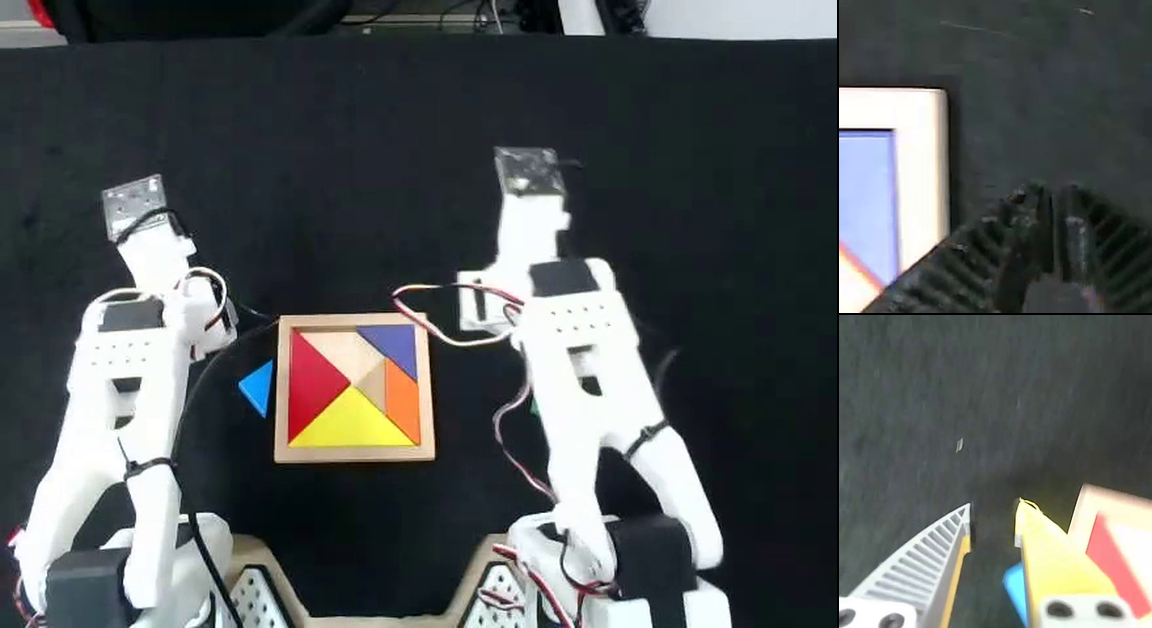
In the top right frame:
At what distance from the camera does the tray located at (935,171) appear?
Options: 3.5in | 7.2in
7.2in
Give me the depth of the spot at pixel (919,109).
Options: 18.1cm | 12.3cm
18.1cm
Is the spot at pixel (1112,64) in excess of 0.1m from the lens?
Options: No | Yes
Yes
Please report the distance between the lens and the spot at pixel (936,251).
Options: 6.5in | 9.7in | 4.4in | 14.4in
4.4in
